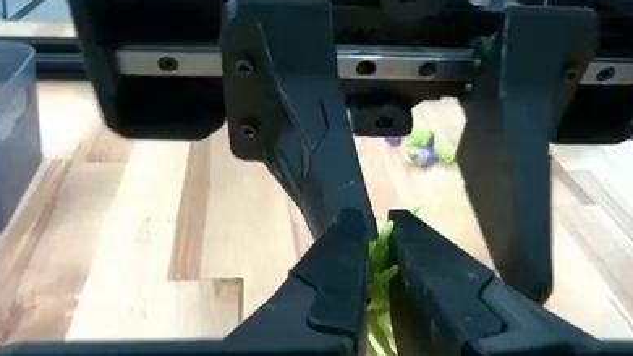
Work out which of the surface at (272,33) and the surface at (408,250) is closer to the camera. Return JSON. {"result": "surface at (408,250)"}
Check: the surface at (186,2) nearer than 0.07 m to camera? Return JSON. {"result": false}
The surface at (408,250) and the surface at (186,2): distance? Measure in metres. No need to be exact. Return JSON. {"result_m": 0.10}
which one closer to camera, the yellow-green trinket at (382,306) or the surface at (486,308)? Return JSON. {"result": "surface at (486,308)"}
